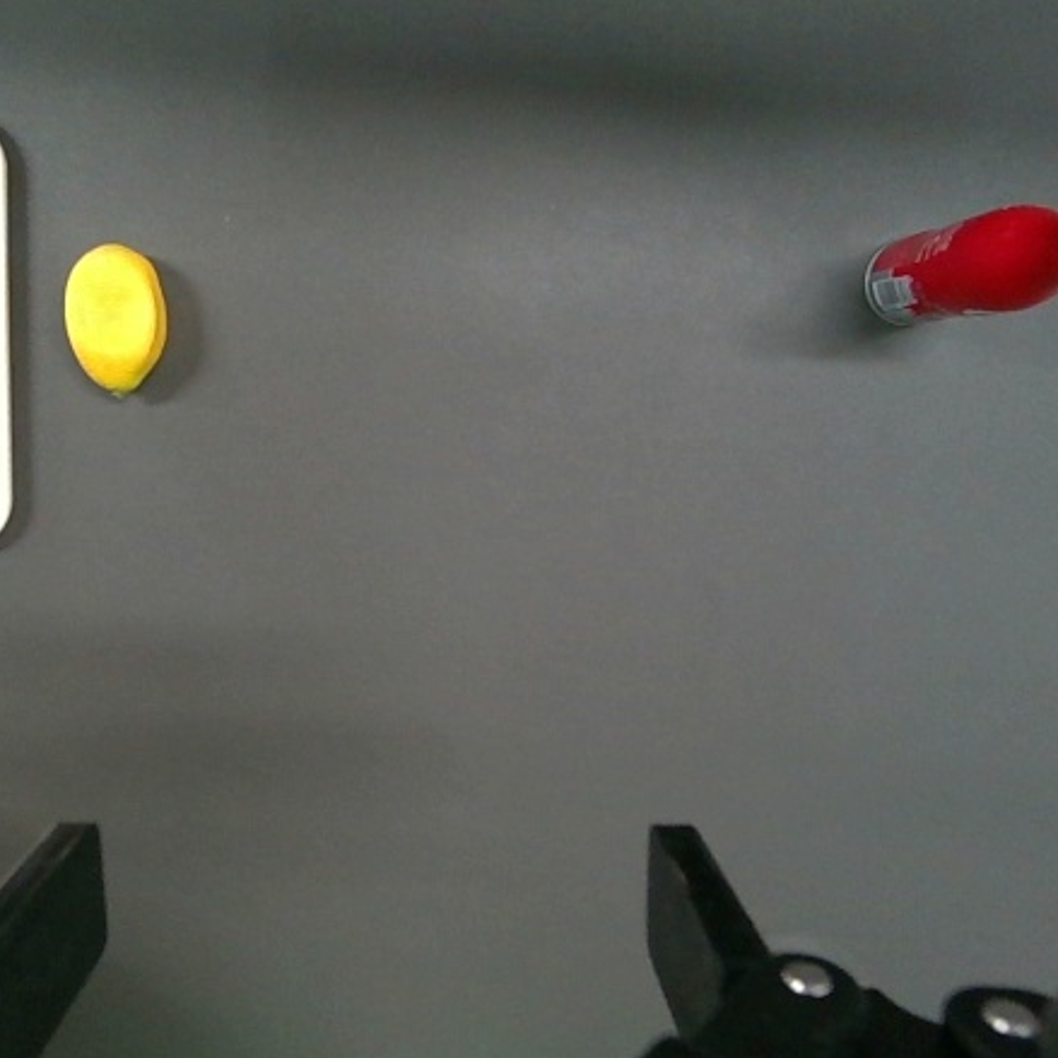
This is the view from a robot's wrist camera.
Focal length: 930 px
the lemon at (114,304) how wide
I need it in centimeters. Maybe 5.6 cm.
